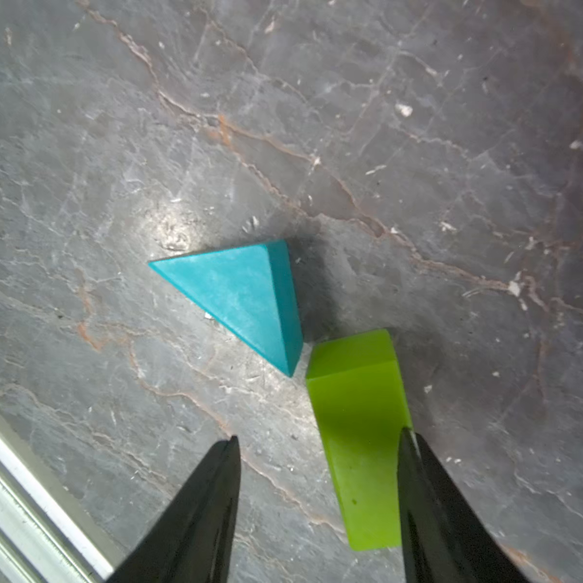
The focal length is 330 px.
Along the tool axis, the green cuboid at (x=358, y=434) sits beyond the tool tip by 1.1 cm.
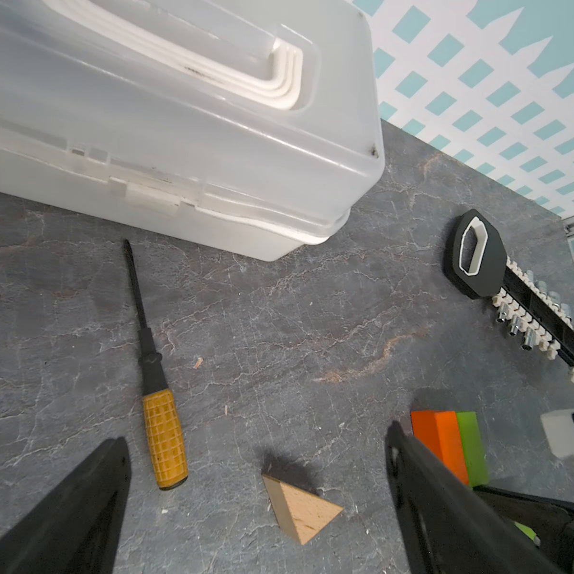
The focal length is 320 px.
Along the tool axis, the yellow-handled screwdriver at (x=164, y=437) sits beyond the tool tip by 7.6 cm.
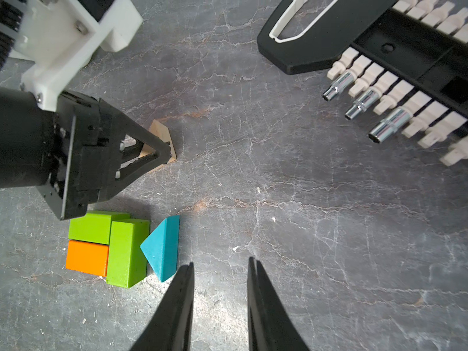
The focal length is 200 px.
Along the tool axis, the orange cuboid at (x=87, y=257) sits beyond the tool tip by 9.6 cm.
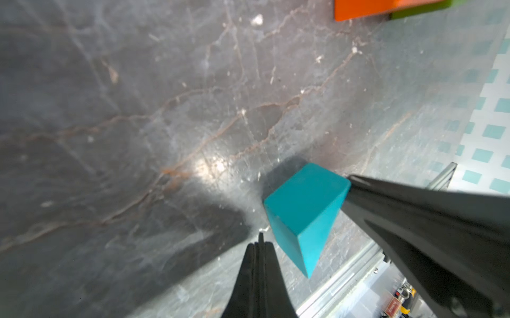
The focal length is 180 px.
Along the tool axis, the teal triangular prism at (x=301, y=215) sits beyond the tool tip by 0.5 cm.
